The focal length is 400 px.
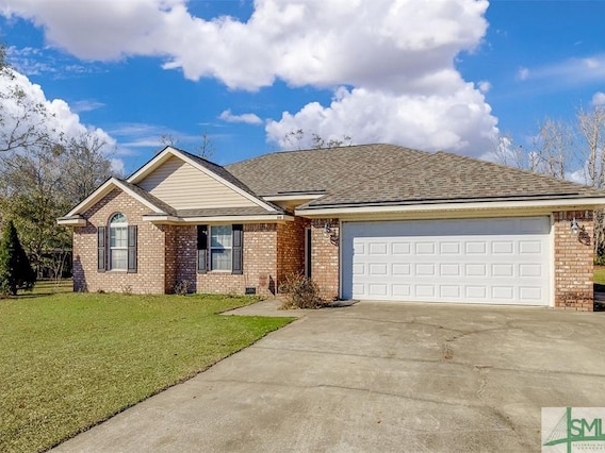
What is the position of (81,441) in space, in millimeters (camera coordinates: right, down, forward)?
(-1983, 1936, 3625)

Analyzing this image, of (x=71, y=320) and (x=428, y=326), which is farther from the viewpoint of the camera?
(x=71, y=320)

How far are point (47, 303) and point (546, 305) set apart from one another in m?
14.8

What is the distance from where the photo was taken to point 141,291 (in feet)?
48.5

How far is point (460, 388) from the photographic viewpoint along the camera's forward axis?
4731 mm

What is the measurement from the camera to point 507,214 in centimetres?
1055

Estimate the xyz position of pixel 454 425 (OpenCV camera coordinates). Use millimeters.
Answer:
(1453, 1910, 3794)

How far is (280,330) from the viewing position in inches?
318

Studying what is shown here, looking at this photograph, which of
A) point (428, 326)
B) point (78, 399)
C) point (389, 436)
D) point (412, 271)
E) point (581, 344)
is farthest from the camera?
point (412, 271)

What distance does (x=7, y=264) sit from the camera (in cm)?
1543

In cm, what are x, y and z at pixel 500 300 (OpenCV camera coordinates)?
(530, 198, 1061)

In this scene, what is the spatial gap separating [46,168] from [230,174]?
19.9 metres

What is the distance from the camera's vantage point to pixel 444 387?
4777 mm

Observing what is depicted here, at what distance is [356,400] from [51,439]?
9.72 ft

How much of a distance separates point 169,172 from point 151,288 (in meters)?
4.50

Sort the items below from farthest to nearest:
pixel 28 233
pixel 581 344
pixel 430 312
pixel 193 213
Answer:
1. pixel 28 233
2. pixel 193 213
3. pixel 430 312
4. pixel 581 344

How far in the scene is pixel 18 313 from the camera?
37.2ft

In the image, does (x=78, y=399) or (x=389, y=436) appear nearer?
(x=389, y=436)

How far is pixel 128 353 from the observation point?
6.56m

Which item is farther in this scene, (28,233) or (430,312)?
(28,233)

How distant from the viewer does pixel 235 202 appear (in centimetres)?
1461

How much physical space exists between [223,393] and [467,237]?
333 inches

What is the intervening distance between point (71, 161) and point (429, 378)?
35.4 meters
